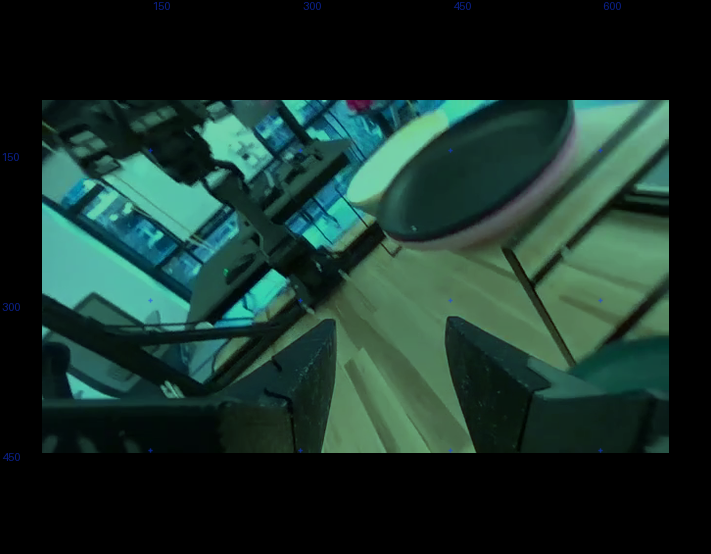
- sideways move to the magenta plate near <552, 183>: 0.125 m to the right.
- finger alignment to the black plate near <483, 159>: 0.112 m to the right, 0.054 m up.
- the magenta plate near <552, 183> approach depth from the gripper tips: 0.138 m.
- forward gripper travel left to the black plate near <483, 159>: 0.245 m.
